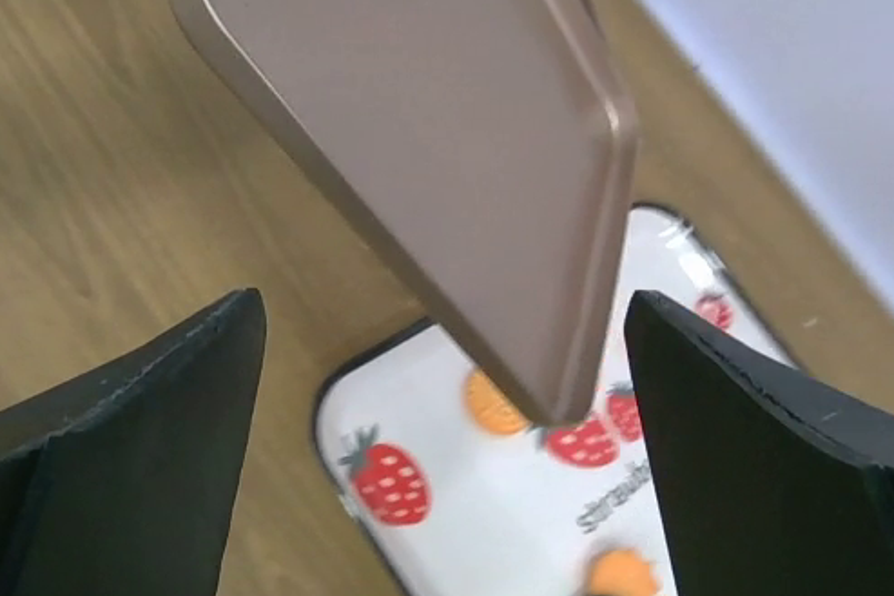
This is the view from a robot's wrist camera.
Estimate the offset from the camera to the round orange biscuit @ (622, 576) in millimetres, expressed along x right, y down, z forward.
(111, 162, 427)

